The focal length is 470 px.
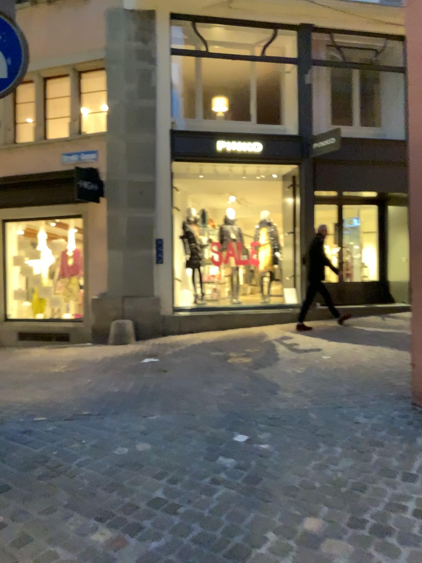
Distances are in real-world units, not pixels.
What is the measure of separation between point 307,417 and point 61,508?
5.65ft

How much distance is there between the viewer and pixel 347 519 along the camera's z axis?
202 centimetres

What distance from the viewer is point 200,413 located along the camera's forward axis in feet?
11.4

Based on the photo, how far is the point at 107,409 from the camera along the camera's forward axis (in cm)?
370

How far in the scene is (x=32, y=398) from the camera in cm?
415

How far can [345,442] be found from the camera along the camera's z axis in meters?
2.82

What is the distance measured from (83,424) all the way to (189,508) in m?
1.43

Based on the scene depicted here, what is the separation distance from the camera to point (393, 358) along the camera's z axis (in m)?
4.46

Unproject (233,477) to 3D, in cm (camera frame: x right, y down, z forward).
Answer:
(12, 103, 242)

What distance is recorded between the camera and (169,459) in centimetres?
267

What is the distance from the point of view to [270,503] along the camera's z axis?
7.09ft

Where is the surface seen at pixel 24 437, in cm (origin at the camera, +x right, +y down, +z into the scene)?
(-124, 108, 316)

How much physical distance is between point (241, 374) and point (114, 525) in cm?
263

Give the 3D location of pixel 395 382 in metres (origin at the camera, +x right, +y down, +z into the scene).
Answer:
(1.50, 0.87, 3.83)

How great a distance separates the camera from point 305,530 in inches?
77.0
